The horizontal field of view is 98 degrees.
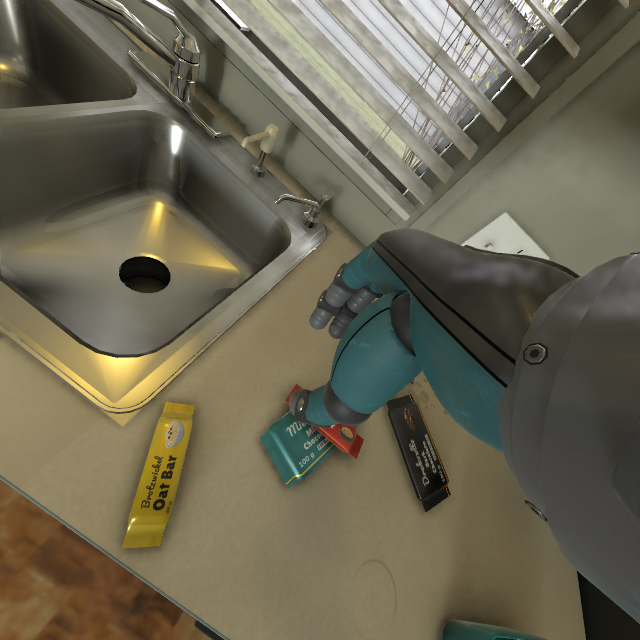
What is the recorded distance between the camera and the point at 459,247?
0.091m

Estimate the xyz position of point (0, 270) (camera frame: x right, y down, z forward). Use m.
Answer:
(-0.485, -0.075, 0.420)

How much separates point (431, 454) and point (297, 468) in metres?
0.245

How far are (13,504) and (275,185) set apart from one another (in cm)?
115.7

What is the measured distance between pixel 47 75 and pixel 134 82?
0.861 feet

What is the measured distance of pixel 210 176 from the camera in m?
0.555

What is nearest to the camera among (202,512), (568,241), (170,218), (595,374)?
(595,374)

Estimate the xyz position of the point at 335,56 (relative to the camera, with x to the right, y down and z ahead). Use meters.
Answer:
(0.025, -0.420, 0.441)

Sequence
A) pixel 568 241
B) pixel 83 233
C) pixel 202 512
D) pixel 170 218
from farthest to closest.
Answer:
pixel 170 218 → pixel 83 233 → pixel 568 241 → pixel 202 512

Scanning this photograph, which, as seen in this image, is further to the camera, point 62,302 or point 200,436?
point 62,302

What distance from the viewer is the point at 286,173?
2.058 feet

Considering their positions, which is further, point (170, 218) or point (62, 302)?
point (170, 218)

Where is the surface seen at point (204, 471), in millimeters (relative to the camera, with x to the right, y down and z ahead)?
(-125, 164, 300)

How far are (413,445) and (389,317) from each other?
430 mm

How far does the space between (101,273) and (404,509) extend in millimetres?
633

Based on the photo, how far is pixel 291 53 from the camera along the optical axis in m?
0.470

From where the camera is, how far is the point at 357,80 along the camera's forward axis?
1.458 feet

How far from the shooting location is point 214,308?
38.7cm

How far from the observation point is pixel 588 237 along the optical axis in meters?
0.461

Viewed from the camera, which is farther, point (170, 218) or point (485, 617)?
point (170, 218)

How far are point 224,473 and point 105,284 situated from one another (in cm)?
40.3

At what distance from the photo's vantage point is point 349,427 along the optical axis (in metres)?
0.376

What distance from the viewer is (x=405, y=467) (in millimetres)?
434
